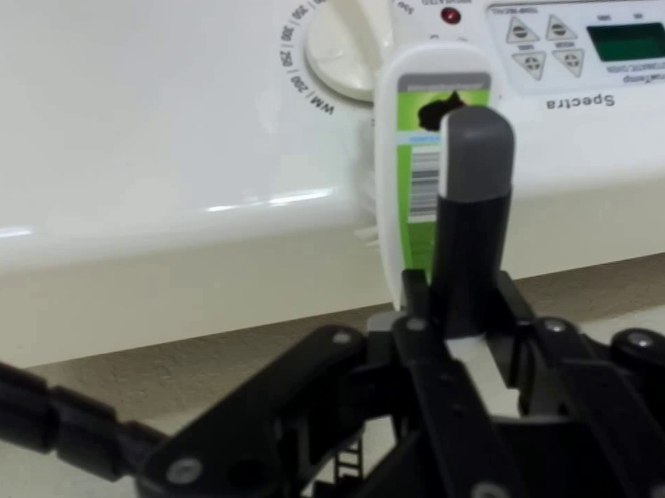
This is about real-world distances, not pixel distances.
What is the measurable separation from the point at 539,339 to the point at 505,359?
23 millimetres

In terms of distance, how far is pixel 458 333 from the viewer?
0.15 m

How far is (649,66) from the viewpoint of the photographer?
23.3 centimetres

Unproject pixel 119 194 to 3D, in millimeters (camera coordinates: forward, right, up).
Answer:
(180, -73, 19)

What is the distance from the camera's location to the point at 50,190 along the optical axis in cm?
17.8

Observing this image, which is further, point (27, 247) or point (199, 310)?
point (199, 310)

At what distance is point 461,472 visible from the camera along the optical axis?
0.07 metres

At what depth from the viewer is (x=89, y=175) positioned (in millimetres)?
181

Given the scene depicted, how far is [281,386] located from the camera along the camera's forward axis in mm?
102

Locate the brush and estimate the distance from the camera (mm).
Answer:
(410,180), 166 mm

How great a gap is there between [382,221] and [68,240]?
0.343 feet

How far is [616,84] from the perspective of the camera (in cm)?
22.6

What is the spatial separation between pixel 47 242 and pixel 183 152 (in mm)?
54

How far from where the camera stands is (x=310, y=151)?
19.4 cm

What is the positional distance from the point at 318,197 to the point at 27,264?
3.91 inches

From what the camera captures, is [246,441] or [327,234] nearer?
[246,441]

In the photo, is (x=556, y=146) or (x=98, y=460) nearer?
(x=98, y=460)

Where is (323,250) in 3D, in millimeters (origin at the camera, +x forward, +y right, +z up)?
(200, -3, 0)
